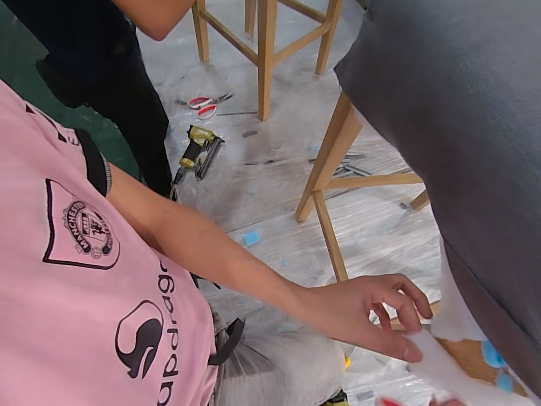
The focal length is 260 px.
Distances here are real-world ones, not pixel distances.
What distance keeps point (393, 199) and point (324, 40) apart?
683 millimetres

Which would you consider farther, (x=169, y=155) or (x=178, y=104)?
(x=178, y=104)

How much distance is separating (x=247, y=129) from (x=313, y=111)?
281 mm

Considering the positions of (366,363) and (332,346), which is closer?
(332,346)

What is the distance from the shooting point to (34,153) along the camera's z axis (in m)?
0.195

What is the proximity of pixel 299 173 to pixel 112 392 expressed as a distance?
0.815 meters

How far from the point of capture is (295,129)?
40.35 inches

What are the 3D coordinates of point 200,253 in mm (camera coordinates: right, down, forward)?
(-96, 70, 350)

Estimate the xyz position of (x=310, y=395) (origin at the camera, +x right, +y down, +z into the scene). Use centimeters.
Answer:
(8.4, 40.3, 53.4)

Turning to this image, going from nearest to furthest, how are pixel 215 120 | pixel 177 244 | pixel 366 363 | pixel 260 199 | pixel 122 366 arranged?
pixel 122 366
pixel 177 244
pixel 366 363
pixel 260 199
pixel 215 120

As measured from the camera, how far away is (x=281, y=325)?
743 mm

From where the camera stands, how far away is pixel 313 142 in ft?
3.217

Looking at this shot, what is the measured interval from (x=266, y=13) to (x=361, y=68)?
560 mm

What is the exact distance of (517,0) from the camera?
0.724 ft

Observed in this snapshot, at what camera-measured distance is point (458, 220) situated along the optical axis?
0.671 feet

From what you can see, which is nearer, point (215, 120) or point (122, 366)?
point (122, 366)

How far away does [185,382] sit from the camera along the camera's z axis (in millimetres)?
330

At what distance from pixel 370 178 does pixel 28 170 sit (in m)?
0.655

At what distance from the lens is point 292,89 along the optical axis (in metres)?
1.116

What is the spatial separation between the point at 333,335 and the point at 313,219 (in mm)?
603

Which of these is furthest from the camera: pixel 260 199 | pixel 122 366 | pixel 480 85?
pixel 260 199

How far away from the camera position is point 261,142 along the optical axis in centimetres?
99.5

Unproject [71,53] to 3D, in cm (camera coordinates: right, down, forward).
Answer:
(-48.4, -36.5, 62.2)
